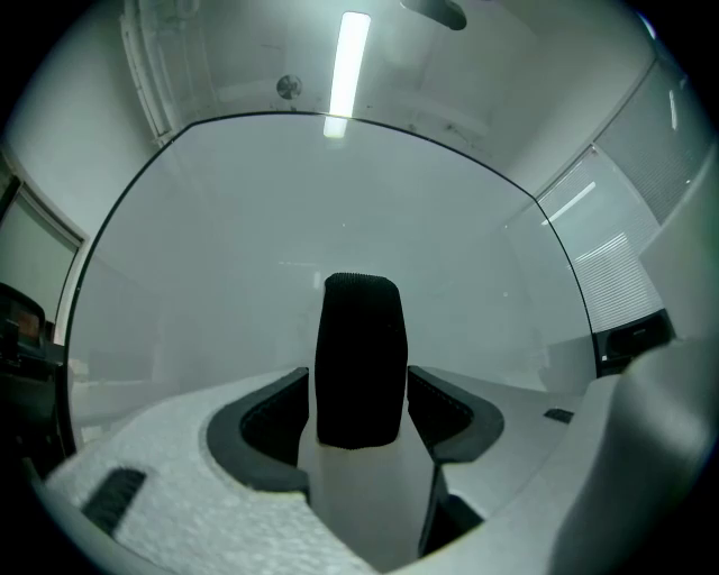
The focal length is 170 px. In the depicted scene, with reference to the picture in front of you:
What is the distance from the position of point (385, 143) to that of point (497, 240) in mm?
268

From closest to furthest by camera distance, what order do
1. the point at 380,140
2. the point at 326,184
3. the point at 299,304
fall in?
the point at 299,304 → the point at 326,184 → the point at 380,140

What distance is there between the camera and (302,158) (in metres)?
0.193

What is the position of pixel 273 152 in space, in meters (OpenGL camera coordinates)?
(-0.123, 0.192, -0.188)

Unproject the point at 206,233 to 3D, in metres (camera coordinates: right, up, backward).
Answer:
(-0.156, 0.055, -0.133)

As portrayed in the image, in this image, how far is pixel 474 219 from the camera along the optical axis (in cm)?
23.6

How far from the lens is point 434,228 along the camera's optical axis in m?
0.200

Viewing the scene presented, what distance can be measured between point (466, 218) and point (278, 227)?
10.41 inches

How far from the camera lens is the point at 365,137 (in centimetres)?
25.6

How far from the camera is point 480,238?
22.2cm

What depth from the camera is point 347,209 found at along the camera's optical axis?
177 millimetres

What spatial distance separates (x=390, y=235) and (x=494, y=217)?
0.830 feet

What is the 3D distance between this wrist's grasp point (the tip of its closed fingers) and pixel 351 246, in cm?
10.8

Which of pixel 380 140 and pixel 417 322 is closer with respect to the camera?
pixel 417 322

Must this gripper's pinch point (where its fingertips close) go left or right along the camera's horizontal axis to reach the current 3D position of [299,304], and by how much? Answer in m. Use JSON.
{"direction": "left", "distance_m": 0.058}

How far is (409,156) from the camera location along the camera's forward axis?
0.260 metres

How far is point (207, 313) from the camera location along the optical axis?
11.3 centimetres

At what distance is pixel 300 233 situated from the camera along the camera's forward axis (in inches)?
6.11

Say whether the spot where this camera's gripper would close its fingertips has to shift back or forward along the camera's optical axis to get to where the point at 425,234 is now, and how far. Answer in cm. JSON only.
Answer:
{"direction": "forward", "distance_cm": 8.3}

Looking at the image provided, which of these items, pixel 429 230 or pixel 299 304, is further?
pixel 429 230

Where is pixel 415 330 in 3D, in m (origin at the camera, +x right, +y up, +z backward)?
(0.050, -0.040, -0.148)

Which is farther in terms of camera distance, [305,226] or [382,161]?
[382,161]

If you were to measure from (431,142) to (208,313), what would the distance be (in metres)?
0.553

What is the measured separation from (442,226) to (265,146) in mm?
283

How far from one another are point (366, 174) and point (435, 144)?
12.12 inches

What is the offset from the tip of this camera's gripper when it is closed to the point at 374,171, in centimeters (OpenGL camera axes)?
(1.2, 21.8, -10.4)

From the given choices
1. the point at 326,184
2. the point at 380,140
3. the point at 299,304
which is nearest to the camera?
the point at 299,304
